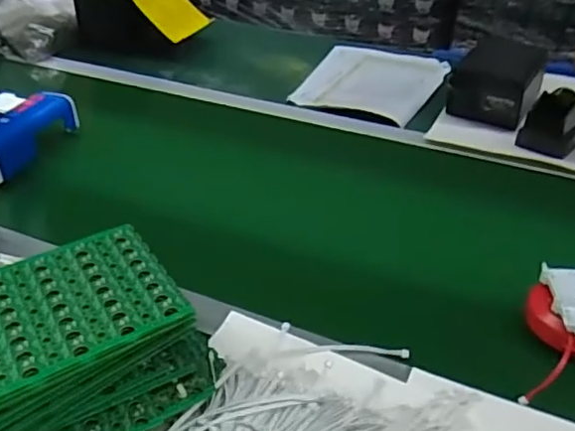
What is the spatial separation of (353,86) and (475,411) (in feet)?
2.255

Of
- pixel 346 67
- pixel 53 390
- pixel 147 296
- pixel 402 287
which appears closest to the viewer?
pixel 53 390

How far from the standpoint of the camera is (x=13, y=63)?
117.1 centimetres

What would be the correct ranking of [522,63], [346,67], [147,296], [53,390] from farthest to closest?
[346,67], [522,63], [147,296], [53,390]

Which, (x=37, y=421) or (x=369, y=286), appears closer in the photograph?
(x=37, y=421)

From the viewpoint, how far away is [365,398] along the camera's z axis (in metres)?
0.487

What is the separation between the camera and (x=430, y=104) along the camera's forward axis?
973 millimetres

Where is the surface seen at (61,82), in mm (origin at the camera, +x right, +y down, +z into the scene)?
(-466, -273, 1223)

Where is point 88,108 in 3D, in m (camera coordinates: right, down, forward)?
(-0.408, -0.220, 1.221)

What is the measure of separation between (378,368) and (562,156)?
529mm

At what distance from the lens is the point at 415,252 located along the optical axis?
3.295 feet

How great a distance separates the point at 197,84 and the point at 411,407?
0.760 metres

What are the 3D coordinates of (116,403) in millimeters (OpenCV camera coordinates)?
(-122, 135, 425)

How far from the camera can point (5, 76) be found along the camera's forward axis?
119.2 cm

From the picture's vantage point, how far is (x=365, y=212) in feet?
3.442

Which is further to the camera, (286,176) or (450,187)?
(286,176)

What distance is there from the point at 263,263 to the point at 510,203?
1.503 feet

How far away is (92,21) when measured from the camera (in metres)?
1.183

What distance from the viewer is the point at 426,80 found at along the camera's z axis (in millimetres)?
1089

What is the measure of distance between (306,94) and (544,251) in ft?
1.531

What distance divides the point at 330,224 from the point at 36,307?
0.712 m

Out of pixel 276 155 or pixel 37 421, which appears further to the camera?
pixel 276 155

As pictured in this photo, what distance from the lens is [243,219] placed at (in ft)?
3.751
